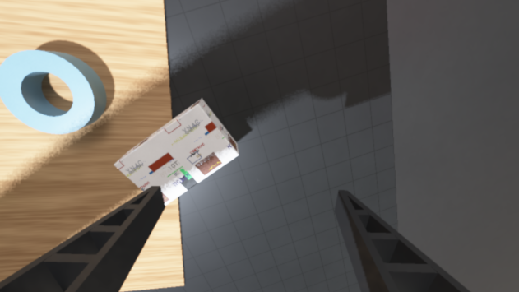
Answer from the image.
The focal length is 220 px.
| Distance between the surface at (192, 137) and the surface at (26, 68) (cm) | 12 |
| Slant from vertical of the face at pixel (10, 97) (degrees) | 90 |
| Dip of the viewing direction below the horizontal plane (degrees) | 68 |
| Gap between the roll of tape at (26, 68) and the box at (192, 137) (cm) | 3 |
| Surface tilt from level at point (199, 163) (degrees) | 0 |
